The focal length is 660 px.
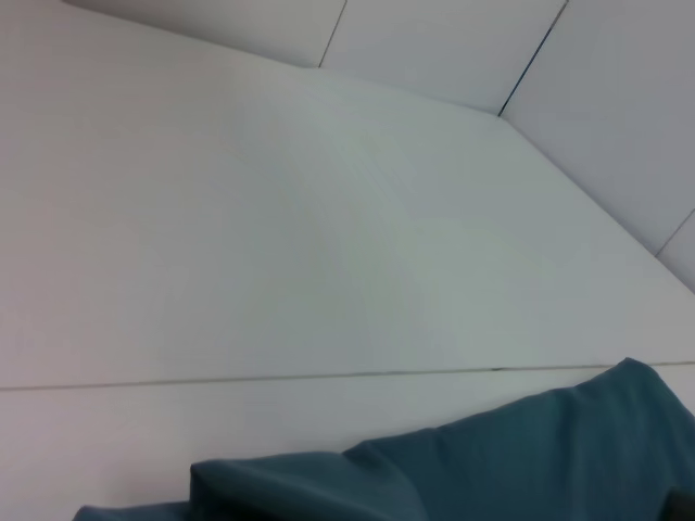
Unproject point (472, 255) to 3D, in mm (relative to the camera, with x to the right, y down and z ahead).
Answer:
(140, -10, 703)

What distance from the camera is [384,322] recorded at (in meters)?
0.537

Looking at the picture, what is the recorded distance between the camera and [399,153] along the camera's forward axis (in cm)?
84.8

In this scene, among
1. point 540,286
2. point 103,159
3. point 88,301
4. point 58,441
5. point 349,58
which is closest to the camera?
point 58,441

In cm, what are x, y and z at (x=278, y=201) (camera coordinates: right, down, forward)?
(-5.9, -6.0, 62.0)

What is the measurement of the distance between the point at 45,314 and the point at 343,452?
19.8 centimetres

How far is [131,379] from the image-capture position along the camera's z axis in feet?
1.266

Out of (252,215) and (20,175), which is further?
(252,215)

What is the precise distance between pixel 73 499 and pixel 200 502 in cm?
6.0

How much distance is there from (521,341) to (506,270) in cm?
12.3

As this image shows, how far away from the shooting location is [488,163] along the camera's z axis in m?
0.961

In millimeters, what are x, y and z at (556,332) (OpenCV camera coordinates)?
(209, 66, 646)

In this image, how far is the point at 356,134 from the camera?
32.99 inches

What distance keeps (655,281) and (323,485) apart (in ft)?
2.173

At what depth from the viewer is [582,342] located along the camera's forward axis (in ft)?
2.145

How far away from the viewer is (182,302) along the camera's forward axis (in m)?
0.455

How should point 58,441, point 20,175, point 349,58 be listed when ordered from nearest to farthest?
point 58,441 < point 20,175 < point 349,58

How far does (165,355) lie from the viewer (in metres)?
0.411

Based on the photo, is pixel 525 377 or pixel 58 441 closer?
pixel 58 441

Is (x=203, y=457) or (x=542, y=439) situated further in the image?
(x=542, y=439)

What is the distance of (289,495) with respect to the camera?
34.5cm

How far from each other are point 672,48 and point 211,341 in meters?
0.830

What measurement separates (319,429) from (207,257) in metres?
0.167
